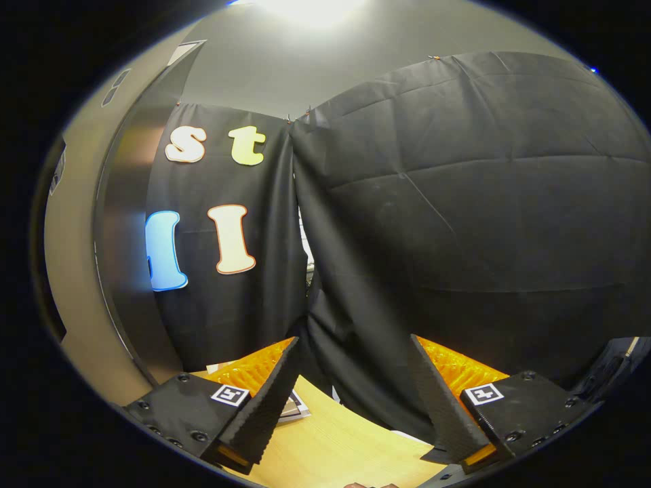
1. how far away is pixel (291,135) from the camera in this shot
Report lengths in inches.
42 in.
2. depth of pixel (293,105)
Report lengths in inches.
50 in.
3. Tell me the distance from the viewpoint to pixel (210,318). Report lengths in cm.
69 cm.
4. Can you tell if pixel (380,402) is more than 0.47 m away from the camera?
Yes.
